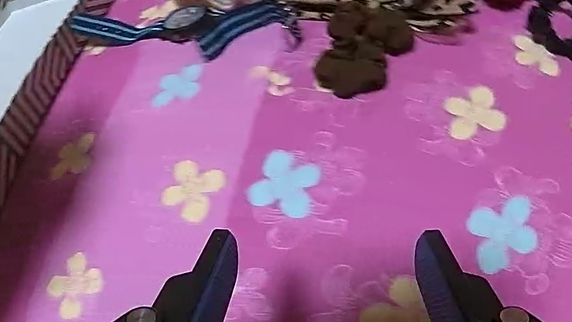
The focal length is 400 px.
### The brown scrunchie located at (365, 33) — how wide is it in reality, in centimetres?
4.4 centimetres

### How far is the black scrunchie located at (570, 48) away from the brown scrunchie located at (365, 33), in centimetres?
14.6 centimetres

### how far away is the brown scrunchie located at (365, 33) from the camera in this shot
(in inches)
9.6 inches

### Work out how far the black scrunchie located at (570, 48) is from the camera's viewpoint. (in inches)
9.2 inches

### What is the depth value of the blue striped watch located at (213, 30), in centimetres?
27.5 centimetres

